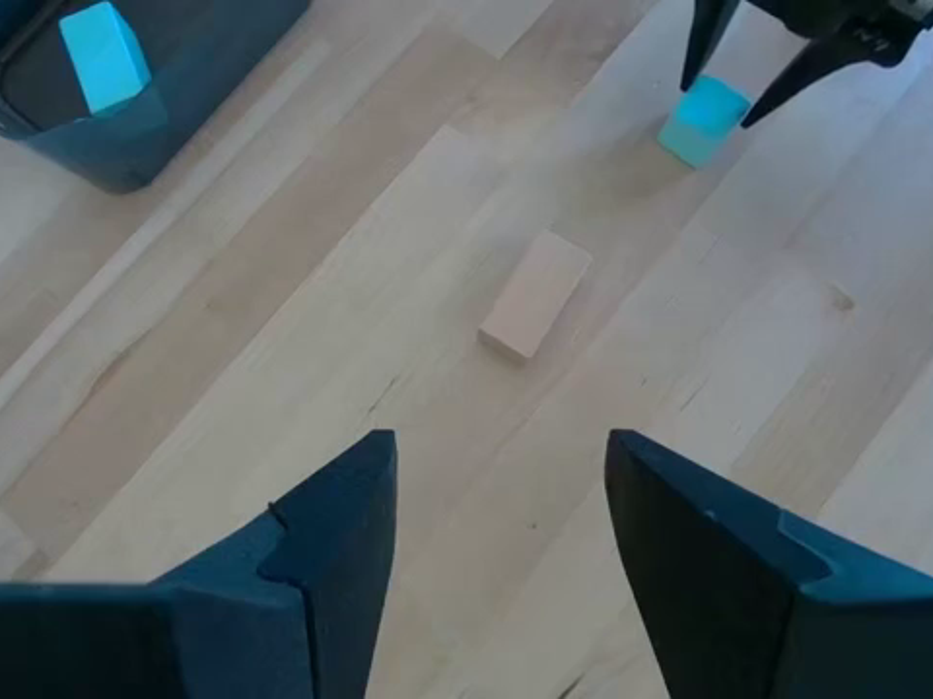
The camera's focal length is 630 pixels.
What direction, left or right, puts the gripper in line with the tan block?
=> Right
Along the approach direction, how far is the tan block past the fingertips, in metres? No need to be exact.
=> 0.21 meters
